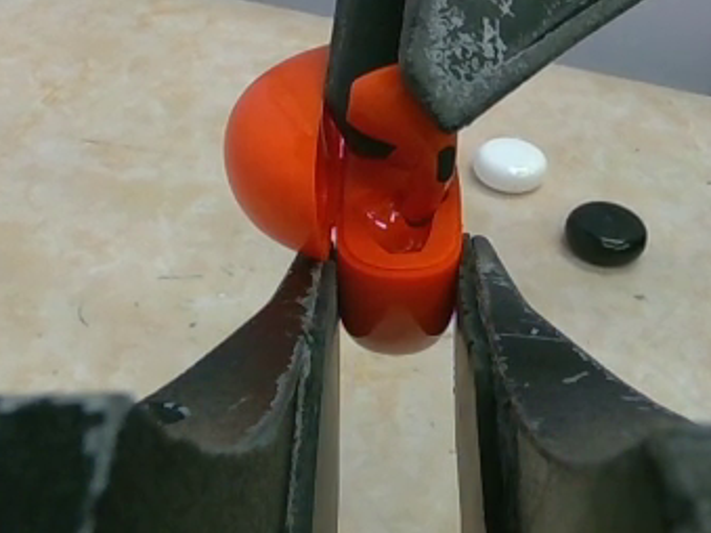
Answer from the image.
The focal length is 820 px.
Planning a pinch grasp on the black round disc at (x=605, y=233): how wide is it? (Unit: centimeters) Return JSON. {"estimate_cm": 4.8}
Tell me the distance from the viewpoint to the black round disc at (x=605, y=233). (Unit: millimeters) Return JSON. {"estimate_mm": 486}
